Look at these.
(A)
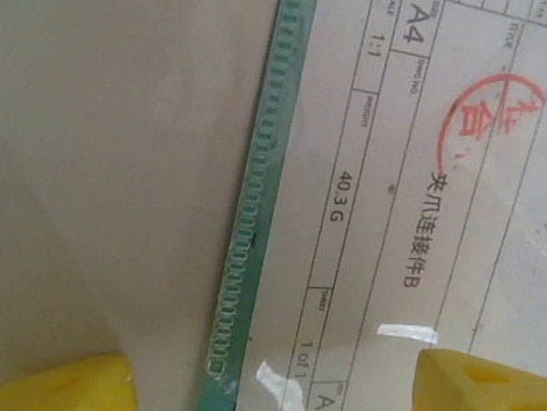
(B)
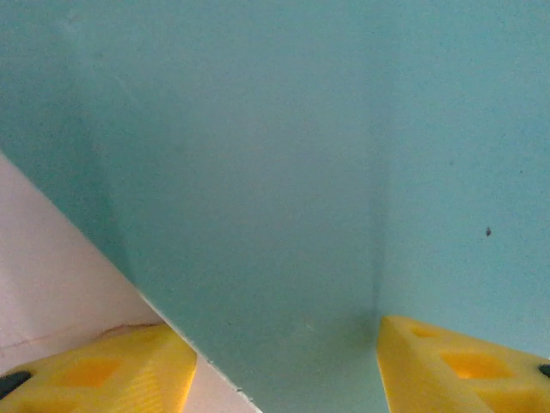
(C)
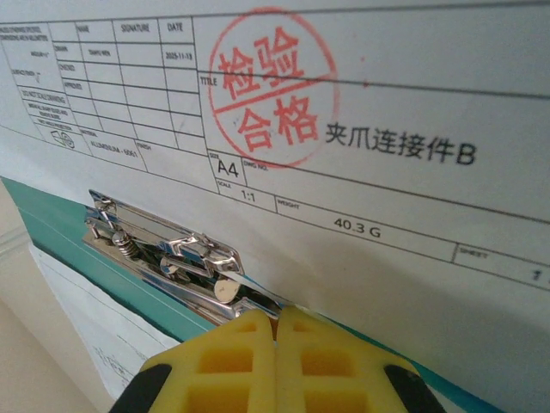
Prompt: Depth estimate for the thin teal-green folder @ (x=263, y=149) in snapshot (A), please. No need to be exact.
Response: 0.08 metres

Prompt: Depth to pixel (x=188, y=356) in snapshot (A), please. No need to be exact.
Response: 0.09 metres

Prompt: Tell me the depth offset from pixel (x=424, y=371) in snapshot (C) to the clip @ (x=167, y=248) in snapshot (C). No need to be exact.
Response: 0.04 metres

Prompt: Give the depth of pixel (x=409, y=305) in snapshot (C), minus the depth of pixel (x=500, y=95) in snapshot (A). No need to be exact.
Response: -0.03 metres

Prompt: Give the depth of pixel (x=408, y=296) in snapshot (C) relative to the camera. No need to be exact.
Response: 0.06 metres

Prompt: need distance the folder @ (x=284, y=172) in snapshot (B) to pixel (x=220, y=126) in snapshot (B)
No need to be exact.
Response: 0.02 metres

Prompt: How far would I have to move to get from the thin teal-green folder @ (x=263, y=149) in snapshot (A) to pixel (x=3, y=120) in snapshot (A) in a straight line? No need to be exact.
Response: 0.04 metres

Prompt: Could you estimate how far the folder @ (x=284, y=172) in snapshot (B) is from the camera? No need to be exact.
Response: 0.09 metres

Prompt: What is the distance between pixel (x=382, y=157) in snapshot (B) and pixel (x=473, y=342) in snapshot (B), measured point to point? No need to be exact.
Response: 0.05 metres

